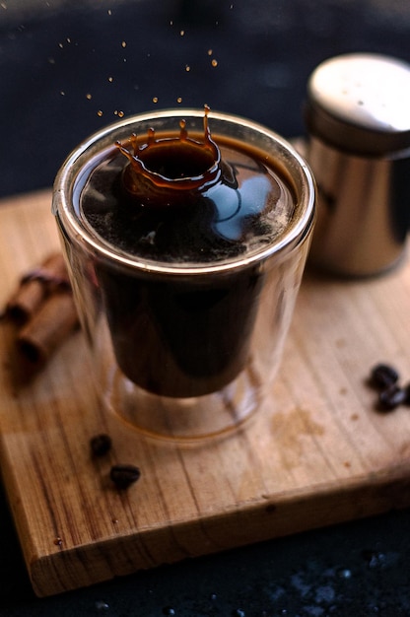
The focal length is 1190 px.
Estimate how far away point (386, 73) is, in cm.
46.3
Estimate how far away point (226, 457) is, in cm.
41.0
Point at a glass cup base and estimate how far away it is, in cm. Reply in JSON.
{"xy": [184, 409], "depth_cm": 43.0}
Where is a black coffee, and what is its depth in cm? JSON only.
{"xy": [182, 239], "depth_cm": 36.8}
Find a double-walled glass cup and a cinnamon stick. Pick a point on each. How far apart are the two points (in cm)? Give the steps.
Double-walled glass cup: pixel (183, 308), depth ≈ 37.3 cm
Cinnamon stick: pixel (47, 328), depth ≈ 43.8 cm
Gap in the image plane ≈ 5.2 cm
Depth gap = 43.8 - 37.3 = 6.5 cm
Total distance = sqrt(gap in the image plane^2 + depth gap^2) = sqrt(5.2^2 + 6.5^2) = 8.3 cm
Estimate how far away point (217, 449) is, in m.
0.413
